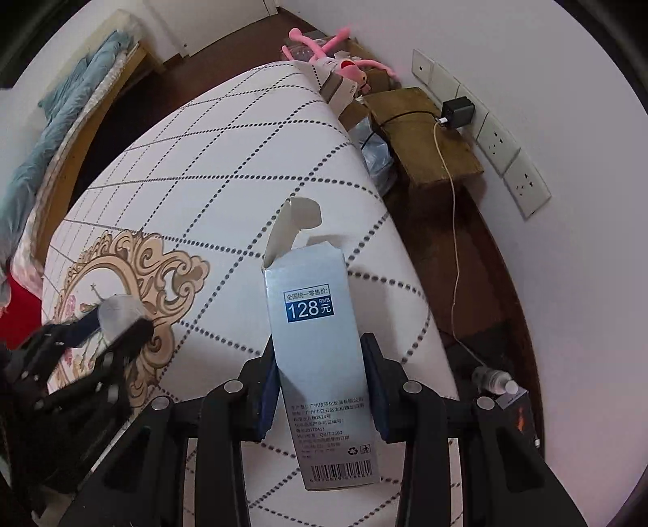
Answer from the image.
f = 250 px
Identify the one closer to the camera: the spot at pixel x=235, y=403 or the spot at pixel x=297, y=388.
spot at pixel x=235, y=403

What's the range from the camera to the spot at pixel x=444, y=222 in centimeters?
54.6

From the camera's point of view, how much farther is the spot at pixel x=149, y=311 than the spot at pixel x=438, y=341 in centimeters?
3.6

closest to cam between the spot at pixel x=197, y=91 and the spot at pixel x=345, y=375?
spot at pixel x=345, y=375

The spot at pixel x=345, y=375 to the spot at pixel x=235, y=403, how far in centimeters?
4.6

